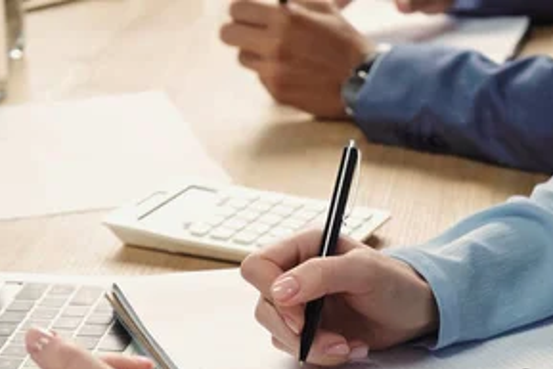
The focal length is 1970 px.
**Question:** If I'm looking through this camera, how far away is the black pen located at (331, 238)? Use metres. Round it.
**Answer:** 1.02 m

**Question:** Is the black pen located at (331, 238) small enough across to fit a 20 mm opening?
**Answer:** yes

